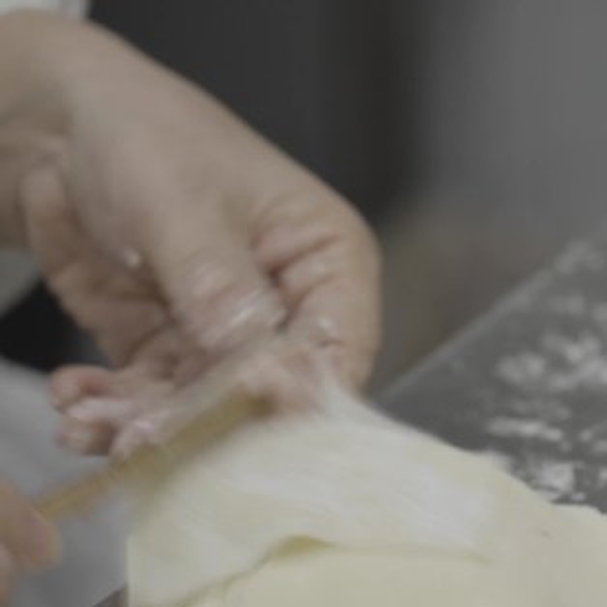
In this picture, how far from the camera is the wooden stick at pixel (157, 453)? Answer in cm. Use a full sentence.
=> Along the camera's viewing axis, the wooden stick at pixel (157, 453) is 51.2 centimeters out.
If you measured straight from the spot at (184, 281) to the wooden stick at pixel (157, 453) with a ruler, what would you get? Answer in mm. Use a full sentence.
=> The vector from the spot at (184, 281) to the wooden stick at pixel (157, 453) has a length of 61 millimeters.
